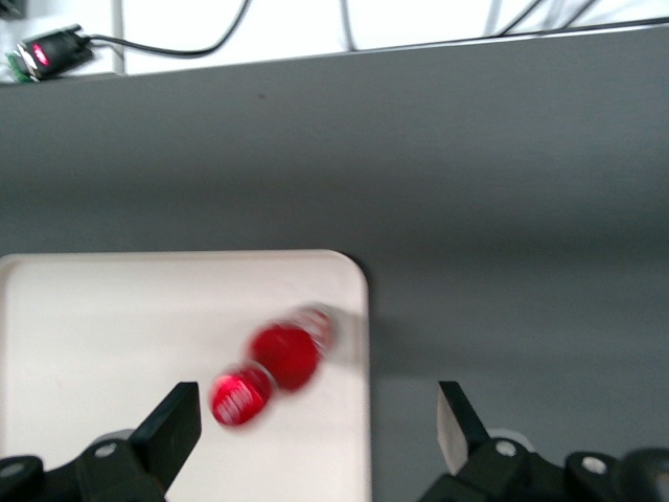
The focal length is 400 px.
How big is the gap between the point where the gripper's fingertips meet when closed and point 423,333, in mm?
221

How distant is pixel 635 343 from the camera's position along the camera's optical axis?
339 millimetres

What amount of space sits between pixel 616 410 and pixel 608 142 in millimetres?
230

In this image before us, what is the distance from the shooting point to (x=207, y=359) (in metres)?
0.378

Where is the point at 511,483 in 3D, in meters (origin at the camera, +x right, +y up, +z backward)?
(0.036, -0.048, -0.083)

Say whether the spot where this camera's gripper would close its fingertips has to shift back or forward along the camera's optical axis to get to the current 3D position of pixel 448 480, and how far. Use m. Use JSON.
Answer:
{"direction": "back", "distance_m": 0.077}

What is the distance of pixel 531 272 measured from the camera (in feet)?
1.146

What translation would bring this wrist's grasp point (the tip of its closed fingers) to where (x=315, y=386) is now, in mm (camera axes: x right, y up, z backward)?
(-12, -70, -212)

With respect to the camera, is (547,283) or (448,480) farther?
(547,283)

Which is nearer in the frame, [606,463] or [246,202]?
[606,463]

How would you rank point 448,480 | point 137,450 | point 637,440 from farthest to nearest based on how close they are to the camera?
point 637,440 > point 137,450 > point 448,480

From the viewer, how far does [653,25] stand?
349 mm

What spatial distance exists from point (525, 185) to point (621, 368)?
176 mm

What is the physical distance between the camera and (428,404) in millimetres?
357

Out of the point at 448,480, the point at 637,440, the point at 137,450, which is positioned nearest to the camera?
the point at 448,480

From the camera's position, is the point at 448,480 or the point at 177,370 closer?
the point at 448,480

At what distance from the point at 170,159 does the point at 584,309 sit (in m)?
0.401

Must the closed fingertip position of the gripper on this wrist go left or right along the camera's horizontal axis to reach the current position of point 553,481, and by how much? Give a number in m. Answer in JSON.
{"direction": "right", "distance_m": 0.058}

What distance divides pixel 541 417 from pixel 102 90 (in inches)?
20.18

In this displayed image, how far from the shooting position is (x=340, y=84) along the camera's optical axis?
1.215ft

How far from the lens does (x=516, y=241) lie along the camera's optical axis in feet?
1.153

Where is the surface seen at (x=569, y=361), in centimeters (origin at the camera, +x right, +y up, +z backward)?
(19.8, -9.5, -34.5)

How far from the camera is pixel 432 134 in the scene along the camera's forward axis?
36.1 cm

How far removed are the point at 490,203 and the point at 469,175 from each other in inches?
1.22

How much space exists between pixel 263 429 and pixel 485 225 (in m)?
0.274

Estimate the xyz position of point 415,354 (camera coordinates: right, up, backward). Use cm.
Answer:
(6.8, -9.1, -35.9)

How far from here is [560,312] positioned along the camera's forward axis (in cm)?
34.6
